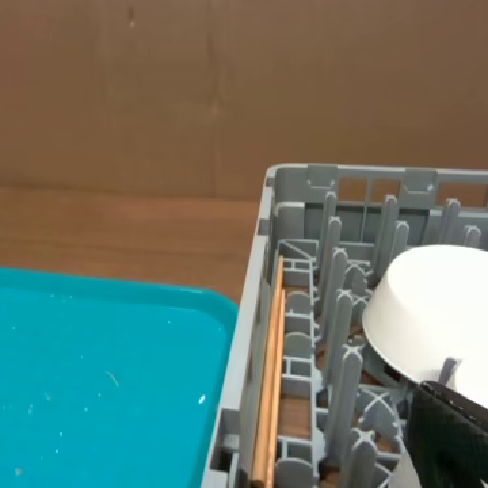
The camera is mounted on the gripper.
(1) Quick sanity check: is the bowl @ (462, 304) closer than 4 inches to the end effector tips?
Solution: no
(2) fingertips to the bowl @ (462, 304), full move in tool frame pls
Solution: right 6.1 inches, down 2.7 inches and forward 5.8 inches
